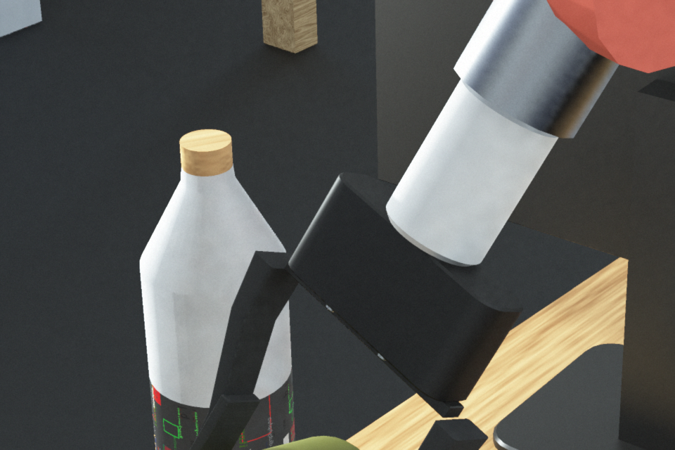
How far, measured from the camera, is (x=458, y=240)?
2.460ft

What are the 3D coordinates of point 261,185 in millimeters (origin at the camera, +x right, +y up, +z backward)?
(-151, 79, -3670)

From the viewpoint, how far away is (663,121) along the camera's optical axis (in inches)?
46.91

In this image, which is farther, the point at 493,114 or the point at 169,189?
the point at 169,189

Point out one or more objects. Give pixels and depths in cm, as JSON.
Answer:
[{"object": "bottle", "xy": [202, 297], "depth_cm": 107.4}]

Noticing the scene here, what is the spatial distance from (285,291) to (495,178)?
131mm

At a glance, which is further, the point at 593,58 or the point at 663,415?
the point at 663,415

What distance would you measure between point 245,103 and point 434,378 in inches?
129.63

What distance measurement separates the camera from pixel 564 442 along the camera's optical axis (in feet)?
4.330

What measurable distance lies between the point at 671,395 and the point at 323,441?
0.486m

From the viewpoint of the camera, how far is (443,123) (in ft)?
2.455

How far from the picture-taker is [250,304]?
0.816m

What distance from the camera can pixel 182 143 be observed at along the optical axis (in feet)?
3.515

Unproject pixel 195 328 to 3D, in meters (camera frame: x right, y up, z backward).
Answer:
(-0.083, -0.061, -1.084)

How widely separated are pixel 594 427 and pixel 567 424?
0.020 metres

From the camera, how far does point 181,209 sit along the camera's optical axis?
3.538 feet

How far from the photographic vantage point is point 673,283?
1.237 metres

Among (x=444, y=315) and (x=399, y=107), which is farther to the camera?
(x=399, y=107)
